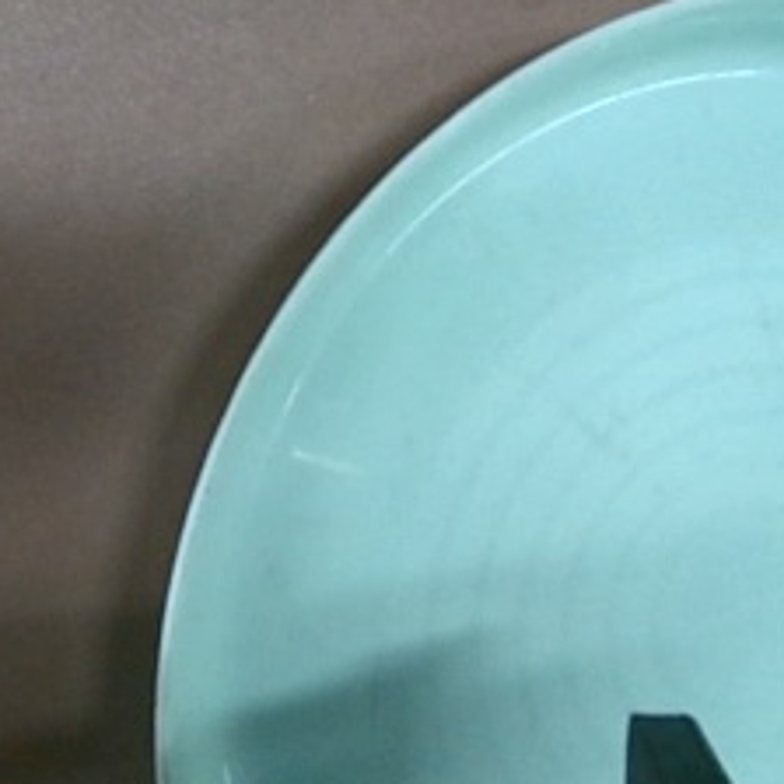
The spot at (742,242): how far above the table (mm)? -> Relative to the table, the height of the spot at (742,242) is 0 millimeters.
